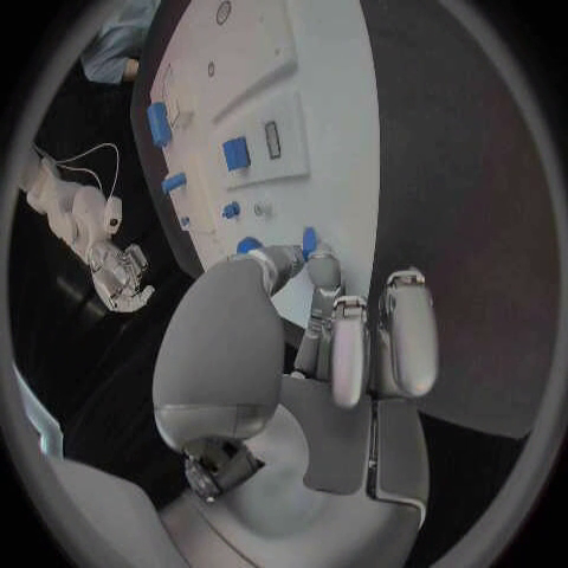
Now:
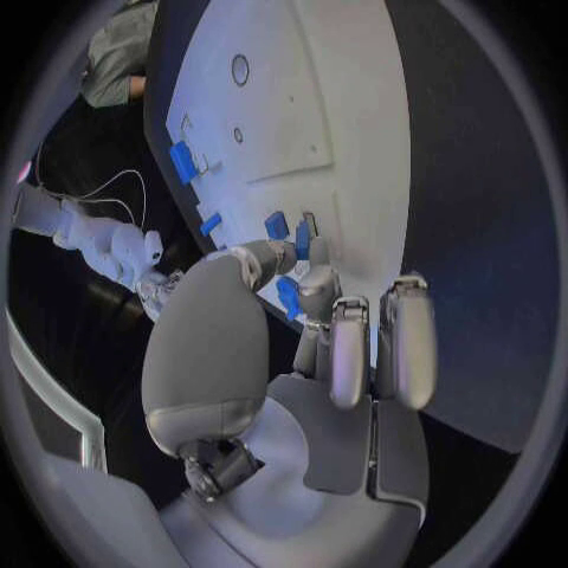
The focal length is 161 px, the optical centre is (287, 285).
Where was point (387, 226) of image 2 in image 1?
[355, 114]
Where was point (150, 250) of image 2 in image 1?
[109, 214]
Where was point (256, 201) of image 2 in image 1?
[219, 140]
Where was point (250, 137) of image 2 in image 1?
[221, 67]
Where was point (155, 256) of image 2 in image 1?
[113, 222]
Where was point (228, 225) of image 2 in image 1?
[191, 182]
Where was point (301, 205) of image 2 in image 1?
[262, 118]
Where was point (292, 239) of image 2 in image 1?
[253, 167]
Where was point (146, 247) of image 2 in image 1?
[105, 211]
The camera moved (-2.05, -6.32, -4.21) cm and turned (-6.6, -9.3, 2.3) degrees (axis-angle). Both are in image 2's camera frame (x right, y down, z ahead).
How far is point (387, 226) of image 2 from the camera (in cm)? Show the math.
Same point in image 1: (355, 114)
Lens distortion: too large to triangulate
Depth by eye ≈ 9.8 cm
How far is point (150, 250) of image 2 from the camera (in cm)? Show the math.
Same point in image 1: (109, 214)
Lens distortion: too large to triangulate
Depth by eye ≈ 26.5 cm
